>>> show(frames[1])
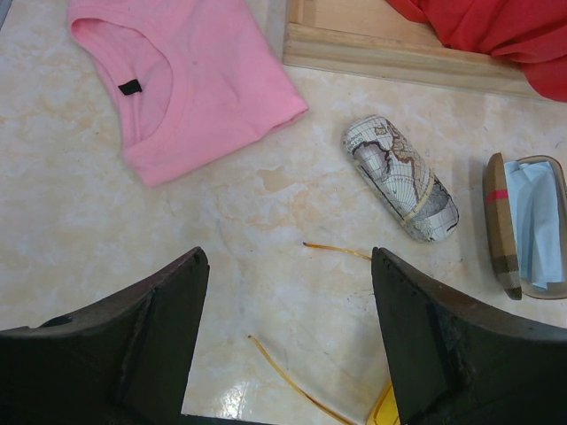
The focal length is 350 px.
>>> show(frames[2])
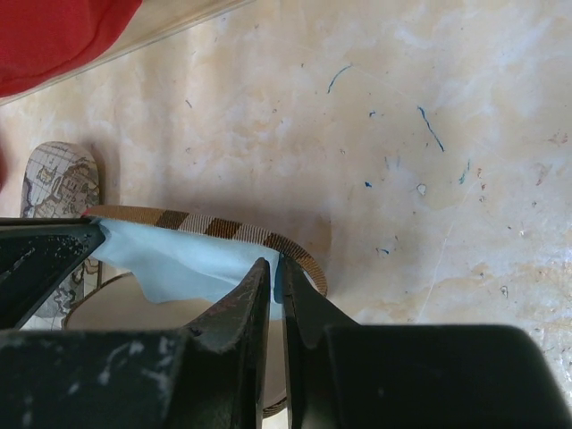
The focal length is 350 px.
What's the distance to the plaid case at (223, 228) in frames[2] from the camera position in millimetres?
~168 mm
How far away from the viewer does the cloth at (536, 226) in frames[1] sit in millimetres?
~375 mm
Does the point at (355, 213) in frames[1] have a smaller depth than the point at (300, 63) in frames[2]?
no
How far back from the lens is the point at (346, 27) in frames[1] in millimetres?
~434 mm
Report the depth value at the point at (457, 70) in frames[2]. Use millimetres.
~156 mm
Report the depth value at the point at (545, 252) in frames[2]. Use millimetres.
~143 mm
